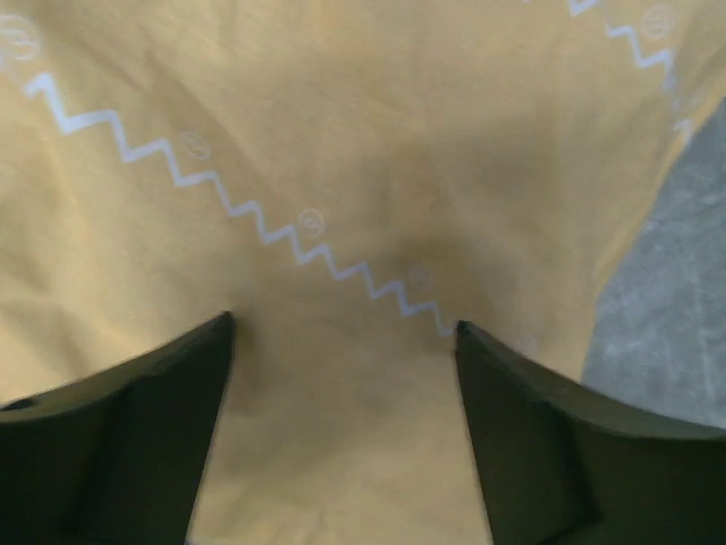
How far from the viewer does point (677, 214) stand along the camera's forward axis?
0.221 m

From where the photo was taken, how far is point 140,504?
85mm

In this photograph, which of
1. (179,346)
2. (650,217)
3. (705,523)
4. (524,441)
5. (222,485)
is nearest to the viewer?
(705,523)

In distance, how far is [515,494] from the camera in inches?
3.25

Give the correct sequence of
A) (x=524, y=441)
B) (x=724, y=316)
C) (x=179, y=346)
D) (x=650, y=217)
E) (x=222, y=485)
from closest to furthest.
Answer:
(x=524, y=441), (x=179, y=346), (x=222, y=485), (x=650, y=217), (x=724, y=316)

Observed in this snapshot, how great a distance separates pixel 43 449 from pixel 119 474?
0.022 m

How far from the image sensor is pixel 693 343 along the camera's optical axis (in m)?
0.240

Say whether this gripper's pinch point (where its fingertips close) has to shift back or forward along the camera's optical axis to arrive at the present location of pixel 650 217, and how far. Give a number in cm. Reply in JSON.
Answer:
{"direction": "forward", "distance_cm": 6.8}

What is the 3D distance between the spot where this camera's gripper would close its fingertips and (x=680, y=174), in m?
0.189

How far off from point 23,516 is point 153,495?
3.5 cm

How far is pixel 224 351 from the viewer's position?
130 mm

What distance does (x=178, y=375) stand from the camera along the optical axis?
9.9cm

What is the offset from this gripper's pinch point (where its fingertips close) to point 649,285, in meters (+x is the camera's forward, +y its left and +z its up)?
(0.076, -0.154, 0.012)

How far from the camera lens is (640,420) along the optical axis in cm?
7.6

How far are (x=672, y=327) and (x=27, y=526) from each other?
274 millimetres

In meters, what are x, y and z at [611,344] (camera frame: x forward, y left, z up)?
(0.228, -0.130, -0.036)

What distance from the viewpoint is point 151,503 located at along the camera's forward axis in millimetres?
90

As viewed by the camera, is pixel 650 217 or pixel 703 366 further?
pixel 703 366

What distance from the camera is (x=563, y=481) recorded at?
0.063 m

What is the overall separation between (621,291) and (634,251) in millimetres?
21

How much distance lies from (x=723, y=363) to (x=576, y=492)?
25.8 cm

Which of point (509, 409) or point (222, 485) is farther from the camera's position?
point (222, 485)

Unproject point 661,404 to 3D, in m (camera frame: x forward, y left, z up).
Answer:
(0.244, -0.167, -0.072)

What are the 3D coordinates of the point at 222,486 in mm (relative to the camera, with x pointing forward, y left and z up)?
(178, 56, -85)

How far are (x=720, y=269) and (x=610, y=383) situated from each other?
0.084 m

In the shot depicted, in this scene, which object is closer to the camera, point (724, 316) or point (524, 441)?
point (524, 441)

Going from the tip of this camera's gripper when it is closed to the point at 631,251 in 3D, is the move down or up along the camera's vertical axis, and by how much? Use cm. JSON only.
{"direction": "up", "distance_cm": 3.0}
